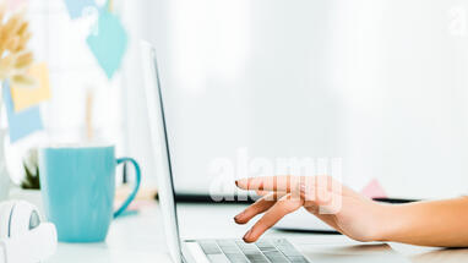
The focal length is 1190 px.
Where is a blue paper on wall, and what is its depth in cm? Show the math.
Position in the image: (108, 42)
Edge pixels: (105, 7), (110, 77)
Span in pixels = √((110 − 105)² + (77 − 7)²) = 70 px
Actual span ≈ 10.6 cm
Depth = focal length × actual span ÷ span in pixels = 1190 × 10.6 ÷ 70 = 180.2 cm
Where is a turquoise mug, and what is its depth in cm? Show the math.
Position in the image: (82, 190)
Edge pixels: (79, 146), (86, 242)
Span in pixels = √((86 − 79)² + (242 − 146)²) = 96 px
Actual span ≈ 10.3 cm
Depth = focal length × actual span ÷ span in pixels = 1190 × 10.3 ÷ 96 = 127.7 cm
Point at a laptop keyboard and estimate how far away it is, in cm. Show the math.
Position in the image: (251, 253)
Edge pixels: (202, 250), (309, 262)
Span in pixels = √((309 − 202)² + (262 − 250)²) = 108 px
Actual span ≈ 10.5 cm
Depth = focal length × actual span ÷ span in pixels = 1190 × 10.5 ÷ 108 = 115.7 cm
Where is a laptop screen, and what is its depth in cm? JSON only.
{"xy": [162, 154], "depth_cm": 105.4}
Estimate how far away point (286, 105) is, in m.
1.814
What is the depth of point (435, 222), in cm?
124.5
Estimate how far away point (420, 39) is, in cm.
174.8
